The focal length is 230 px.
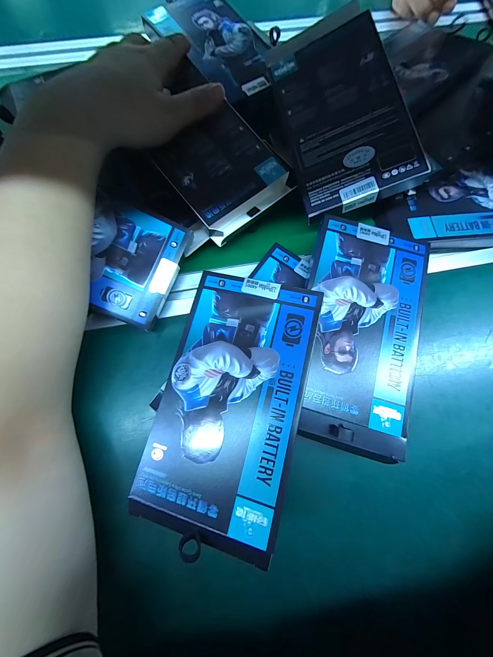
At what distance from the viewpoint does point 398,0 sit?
311mm

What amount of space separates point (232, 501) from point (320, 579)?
0.346ft

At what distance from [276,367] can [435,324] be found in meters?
0.169

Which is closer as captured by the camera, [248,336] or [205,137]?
[248,336]

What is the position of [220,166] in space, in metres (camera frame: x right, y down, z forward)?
(-0.023, -0.144, 0.208)

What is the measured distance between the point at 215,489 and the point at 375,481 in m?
0.134

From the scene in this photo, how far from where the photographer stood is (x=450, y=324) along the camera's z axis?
0.219 metres

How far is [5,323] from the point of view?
0.139 meters

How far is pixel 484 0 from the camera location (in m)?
0.325

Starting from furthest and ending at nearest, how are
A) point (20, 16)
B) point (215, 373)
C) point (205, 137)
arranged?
point (20, 16) → point (205, 137) → point (215, 373)

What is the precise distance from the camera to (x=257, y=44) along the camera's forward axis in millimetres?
256

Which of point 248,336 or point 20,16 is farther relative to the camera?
point 20,16

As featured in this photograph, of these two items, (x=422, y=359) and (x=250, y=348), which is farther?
(x=422, y=359)

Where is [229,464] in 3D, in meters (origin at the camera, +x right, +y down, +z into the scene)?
(-0.010, 0.086, 0.147)

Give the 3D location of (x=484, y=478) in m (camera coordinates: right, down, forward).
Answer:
(0.192, 0.122, 0.189)

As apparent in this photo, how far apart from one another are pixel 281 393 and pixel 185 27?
399mm

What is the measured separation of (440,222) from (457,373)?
0.468ft

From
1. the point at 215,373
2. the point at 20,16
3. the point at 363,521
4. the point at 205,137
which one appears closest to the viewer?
the point at 215,373

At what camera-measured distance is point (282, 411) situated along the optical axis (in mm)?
151

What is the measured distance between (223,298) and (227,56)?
278 mm

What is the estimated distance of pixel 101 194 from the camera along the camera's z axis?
0.182 metres

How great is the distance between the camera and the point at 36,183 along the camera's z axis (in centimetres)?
13.7

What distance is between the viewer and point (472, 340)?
0.217m
